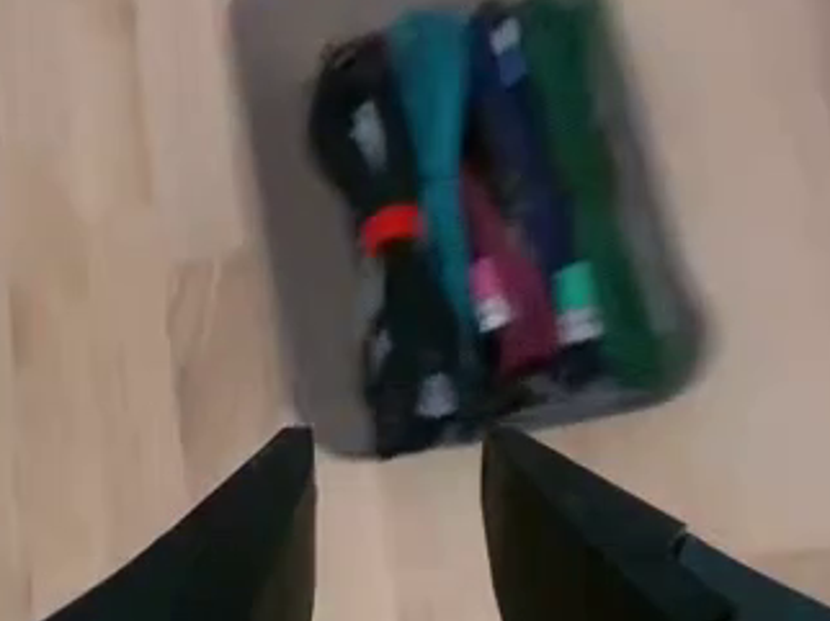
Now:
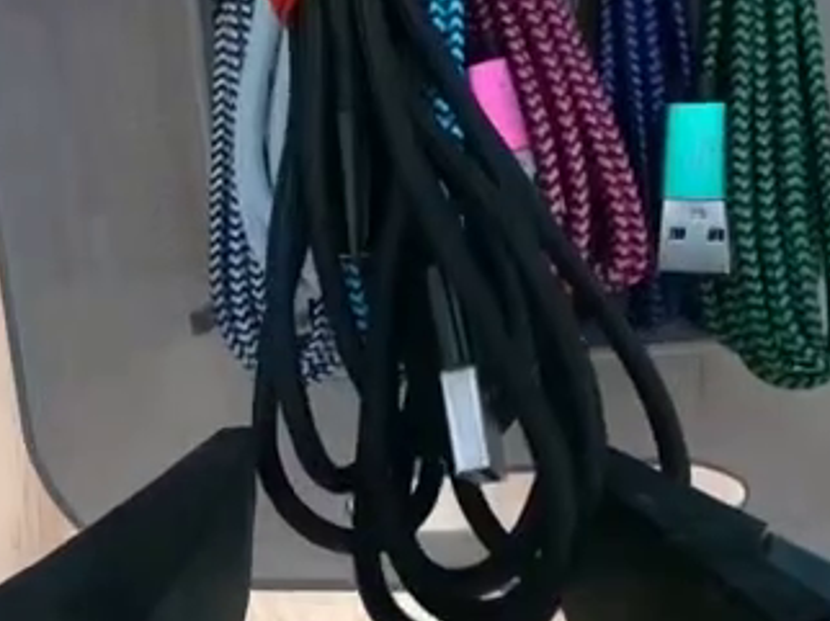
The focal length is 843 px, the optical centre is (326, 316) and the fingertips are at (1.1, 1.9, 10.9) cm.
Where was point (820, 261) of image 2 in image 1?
[641, 323]
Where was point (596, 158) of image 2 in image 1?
[527, 292]
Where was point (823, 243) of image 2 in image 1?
[641, 314]
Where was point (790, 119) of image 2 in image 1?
[616, 264]
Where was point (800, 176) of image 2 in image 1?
[625, 287]
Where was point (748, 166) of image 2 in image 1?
[601, 285]
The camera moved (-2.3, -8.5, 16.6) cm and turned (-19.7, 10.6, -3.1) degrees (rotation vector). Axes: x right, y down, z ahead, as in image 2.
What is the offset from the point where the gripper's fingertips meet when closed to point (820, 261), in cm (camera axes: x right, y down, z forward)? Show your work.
In image 1: (641, 323)
Lens distortion: small
Corrected for the turn = (641, 323) rotated by (19.7, -10.6, 3.1) degrees = (491, 42)
Parallax in x = 491 − 820 = -329 px
Pixels from centre = 491 − 326 = 165 px
Depth = (focal length × move right − pixels from centre × move ahead) ÷ parallax = (843 × (-2.3) − 165 × 16.6) ÷ (-329) = (-1938.9 − 2739) ÷ (-329) = -4677.9 ÷ (-329) = 14.2 cm
Right of the camera = (x − centre x) × depth ÷ focal length = (820 − 326) × 14.2 ÷ 843 = 8.3 cm
Down from the camera = (y − centre y) × depth ÷ focal length = (261 − 316) × 14.2 ÷ 843 = -0.9 cm
From the fingertips = (right, down, depth) − fingertips = (8.3, -0.9, 14.2) − (1.1, 1.9, 10.9) = (7.2, -2.8, 3.3) cm
Would the fingertips close on that exact spot? no
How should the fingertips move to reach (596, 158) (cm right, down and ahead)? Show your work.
In image 1: (527, 292)
Lens distortion: small
Corrected for the turn = (527, 292) rotated by (19.7, -10.6, 3.1) degrees = (383, -1)
Parallax in x = 383 − 596 = -213 px
Pixels from centre = 383 − 326 = 57 px
Depth = (focal length × move right − pixels from centre × move ahead) ÷ parallax = (843 × (-2.3) − 57 × 16.6) ÷ (-213) = (-1938.9 − 946.2) ÷ (-213) = -2885.1 ÷ (-213) = 13.5 cm
Right of the camera = (x − centre x) × depth ÷ focal length = (596 − 326) × 13.5 ÷ 843 = 4.3 cm
Down from the camera = (y − centre y) × depth ÷ focal length = (158 − 316) × 13.5 ÷ 843 = -2.5 cm
From the fingertips = (right, down, depth) − fingertips = (4.3, -2.5, 13.5) − (1.1, 1.9, 10.9) = (3.2, -4.4, 2.6) cm
Would the fingertips close on that exact spot? no
